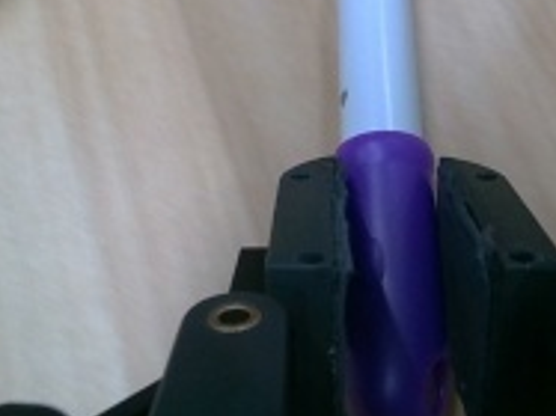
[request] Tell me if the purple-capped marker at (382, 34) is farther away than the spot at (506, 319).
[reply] Yes
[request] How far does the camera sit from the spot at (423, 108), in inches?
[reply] Approximately 5 inches
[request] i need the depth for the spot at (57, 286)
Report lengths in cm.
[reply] Approximately 11 centimeters
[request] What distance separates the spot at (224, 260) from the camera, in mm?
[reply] Approximately 114 millimeters
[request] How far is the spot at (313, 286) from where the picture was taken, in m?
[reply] Approximately 0.07 meters
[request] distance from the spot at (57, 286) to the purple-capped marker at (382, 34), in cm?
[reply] Approximately 7 centimeters
